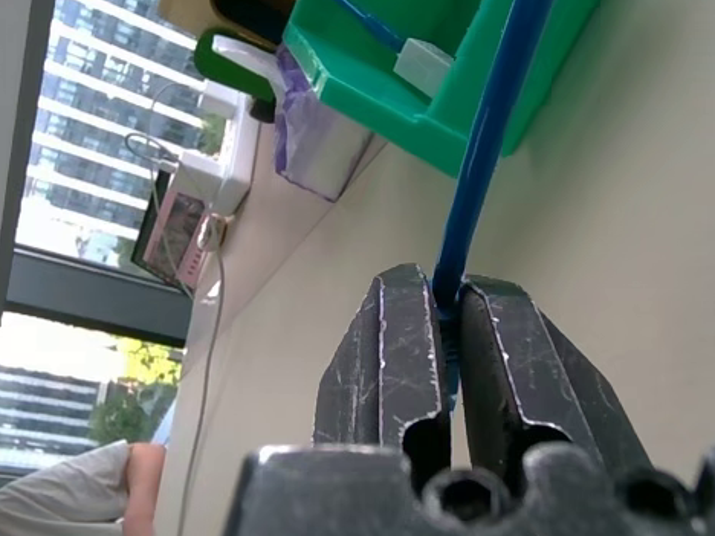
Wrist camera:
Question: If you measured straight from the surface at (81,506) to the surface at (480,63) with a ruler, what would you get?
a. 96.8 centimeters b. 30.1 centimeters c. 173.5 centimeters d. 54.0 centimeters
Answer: a

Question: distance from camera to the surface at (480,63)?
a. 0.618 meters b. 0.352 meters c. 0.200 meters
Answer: c

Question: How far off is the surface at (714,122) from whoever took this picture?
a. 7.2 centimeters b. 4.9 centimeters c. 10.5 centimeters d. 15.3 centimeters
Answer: d

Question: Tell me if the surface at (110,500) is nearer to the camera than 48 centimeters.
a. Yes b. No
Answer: b

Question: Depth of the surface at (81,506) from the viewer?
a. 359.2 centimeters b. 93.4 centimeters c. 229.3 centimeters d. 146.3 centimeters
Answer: b

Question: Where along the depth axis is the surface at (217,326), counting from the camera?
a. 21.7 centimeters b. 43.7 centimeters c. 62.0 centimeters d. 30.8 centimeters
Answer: c

